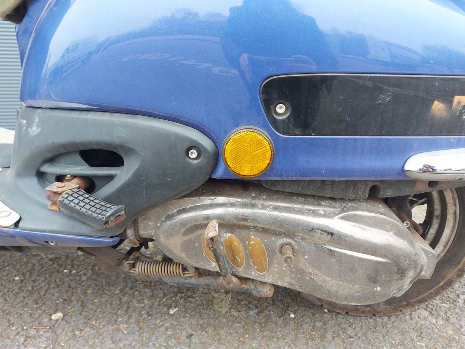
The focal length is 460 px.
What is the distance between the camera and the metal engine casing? around 56.4 centimetres
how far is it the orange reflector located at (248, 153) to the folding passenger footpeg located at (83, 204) around 20.1 centimetres
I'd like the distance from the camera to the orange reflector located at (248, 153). around 53.1 centimetres
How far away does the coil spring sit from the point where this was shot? around 66.5 centimetres
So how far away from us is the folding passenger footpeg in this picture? around 53.8 centimetres
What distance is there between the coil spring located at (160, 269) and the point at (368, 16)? around 43.0 centimetres
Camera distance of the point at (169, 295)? around 79.4 centimetres
